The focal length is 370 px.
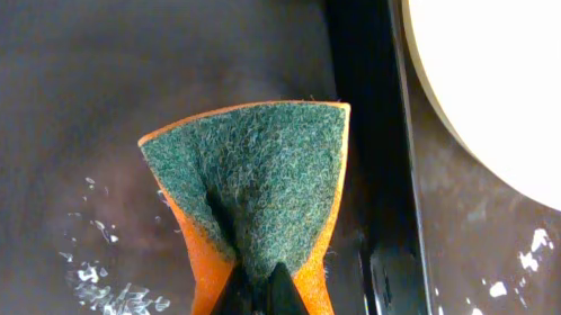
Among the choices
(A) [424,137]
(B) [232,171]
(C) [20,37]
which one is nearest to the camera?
(B) [232,171]

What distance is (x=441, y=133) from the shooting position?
164 mm

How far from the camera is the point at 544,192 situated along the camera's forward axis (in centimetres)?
15.1

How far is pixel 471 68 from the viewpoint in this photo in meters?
0.163

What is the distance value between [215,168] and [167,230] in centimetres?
6.8

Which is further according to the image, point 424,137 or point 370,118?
point 424,137

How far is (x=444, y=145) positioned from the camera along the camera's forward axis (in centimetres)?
16.4

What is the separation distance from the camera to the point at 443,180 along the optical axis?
0.165 m

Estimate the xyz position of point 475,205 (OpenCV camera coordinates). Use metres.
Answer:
(0.087, 0.021, 0.168)

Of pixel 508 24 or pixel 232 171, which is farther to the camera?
pixel 508 24

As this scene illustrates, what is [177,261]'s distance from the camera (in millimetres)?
145

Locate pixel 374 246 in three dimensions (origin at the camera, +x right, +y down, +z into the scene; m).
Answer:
(0.038, 0.036, 0.150)

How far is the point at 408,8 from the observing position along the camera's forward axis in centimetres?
13.6

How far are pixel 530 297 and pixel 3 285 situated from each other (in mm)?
226

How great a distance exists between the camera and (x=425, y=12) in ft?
0.464

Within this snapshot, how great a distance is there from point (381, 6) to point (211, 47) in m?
0.066

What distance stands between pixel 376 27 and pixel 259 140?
65 millimetres

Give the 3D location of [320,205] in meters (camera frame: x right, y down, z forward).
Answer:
(0.010, 0.012, 0.093)

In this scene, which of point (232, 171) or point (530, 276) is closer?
point (232, 171)

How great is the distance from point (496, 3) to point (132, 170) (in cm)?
17.1

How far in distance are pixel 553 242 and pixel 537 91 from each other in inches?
2.78

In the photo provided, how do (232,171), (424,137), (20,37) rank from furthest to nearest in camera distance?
(424,137)
(20,37)
(232,171)

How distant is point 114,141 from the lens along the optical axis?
0.139 meters
